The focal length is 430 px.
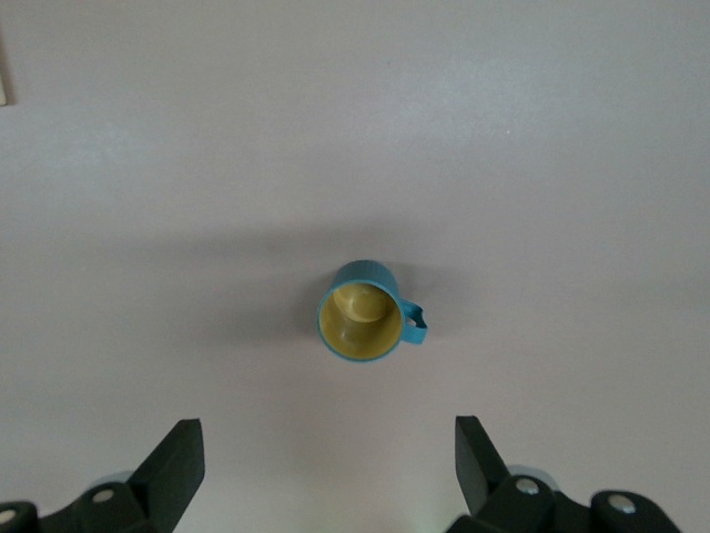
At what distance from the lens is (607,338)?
482mm

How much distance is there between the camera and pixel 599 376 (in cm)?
49.4

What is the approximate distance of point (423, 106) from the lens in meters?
0.437

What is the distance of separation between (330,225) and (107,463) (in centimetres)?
45.3

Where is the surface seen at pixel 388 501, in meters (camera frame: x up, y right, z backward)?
(-0.305, 0.041, -0.559)

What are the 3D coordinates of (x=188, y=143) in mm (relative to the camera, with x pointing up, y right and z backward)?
(135, -185, -465)

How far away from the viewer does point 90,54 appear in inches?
17.68

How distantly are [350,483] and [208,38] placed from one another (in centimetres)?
54.9

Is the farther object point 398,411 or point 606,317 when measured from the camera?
point 398,411

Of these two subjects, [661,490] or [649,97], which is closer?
[649,97]

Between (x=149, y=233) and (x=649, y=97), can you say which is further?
(x=149, y=233)

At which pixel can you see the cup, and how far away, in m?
[361,311], 0.494 m

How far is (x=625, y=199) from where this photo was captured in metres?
0.444

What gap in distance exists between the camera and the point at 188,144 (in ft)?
1.525

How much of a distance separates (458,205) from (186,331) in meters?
0.352

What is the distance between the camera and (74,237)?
0.501 metres

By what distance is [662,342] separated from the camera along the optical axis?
18.82 inches

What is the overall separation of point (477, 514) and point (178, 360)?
508mm
